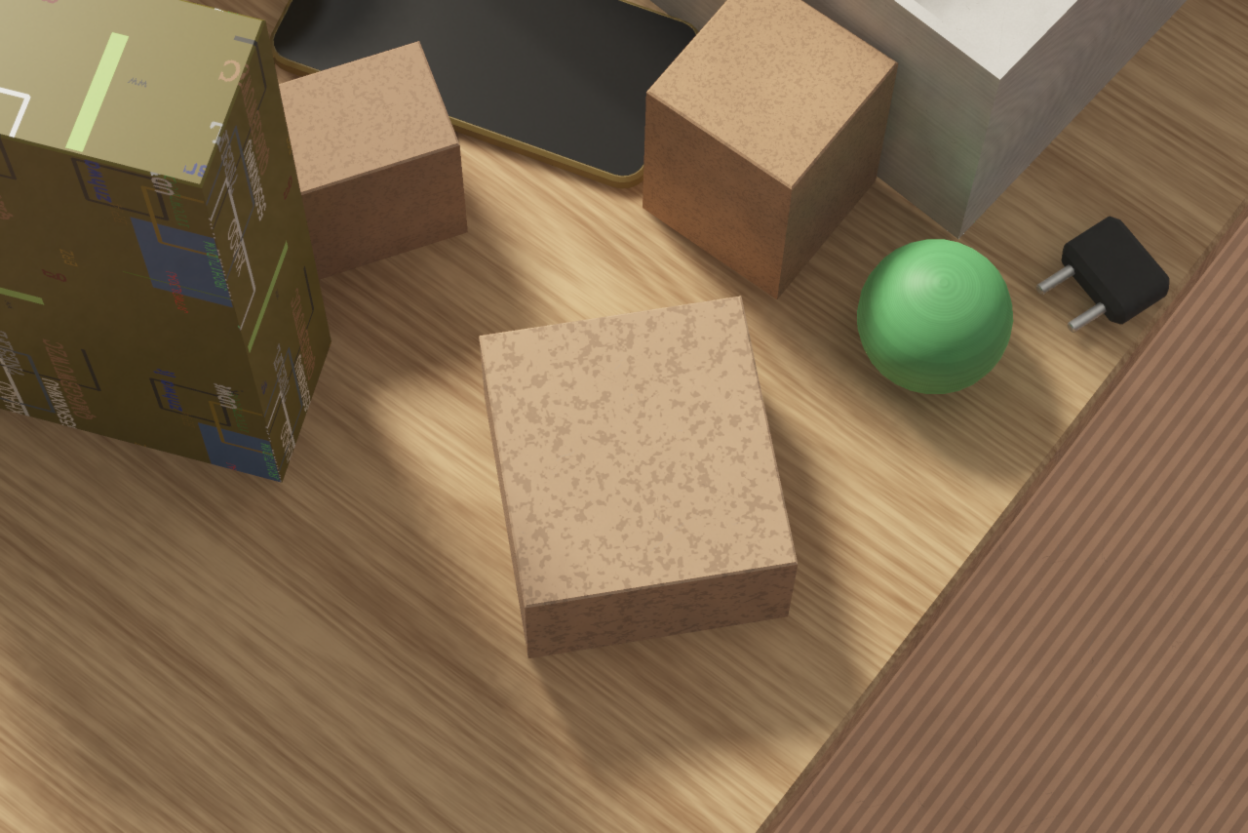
What's the camera depth reading for the box at 374,159 (millimetres)? Roughly is fine. Just the number.
1001
Give me the depth of point 518,536. Use millimetres. Roughly is fine. Just the number.
960
Depth reading at point 48,195 (millimetres)? Roughly is fine. Just the number.
851
Where along the depth axis is the phone at 512,68, counting from the camera (millimetres)? Roughly is fine. Just the number.
1087
